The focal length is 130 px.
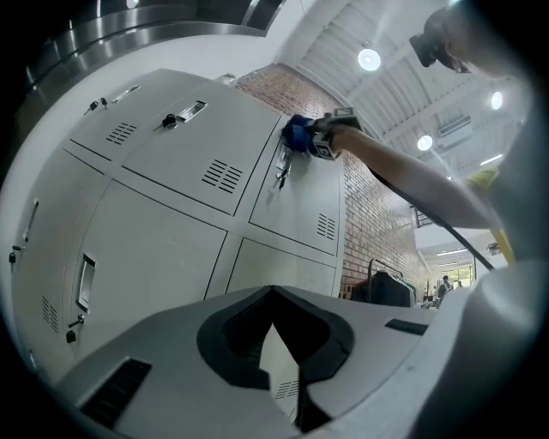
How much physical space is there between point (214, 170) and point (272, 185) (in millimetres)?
128

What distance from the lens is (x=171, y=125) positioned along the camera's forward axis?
20.6 cm

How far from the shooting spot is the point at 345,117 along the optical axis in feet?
0.840

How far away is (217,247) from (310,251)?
0.200m

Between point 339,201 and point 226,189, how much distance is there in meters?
0.344

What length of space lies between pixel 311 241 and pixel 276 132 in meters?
0.333

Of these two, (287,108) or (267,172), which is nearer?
(267,172)

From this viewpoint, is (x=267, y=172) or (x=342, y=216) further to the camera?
(x=342, y=216)

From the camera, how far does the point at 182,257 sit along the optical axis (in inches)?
6.95

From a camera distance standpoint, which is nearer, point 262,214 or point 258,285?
point 258,285

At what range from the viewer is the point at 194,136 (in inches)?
9.11

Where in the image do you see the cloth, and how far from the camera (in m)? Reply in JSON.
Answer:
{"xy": [297, 134], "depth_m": 0.342}

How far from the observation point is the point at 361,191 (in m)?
1.363

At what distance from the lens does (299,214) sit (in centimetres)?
30.4

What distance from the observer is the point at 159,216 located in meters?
0.173

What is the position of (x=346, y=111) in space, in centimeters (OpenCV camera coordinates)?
(19.0, -29.1, 25.9)

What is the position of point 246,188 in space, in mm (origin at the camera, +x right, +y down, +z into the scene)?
(-58, -65, 259)

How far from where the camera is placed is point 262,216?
10.23 inches
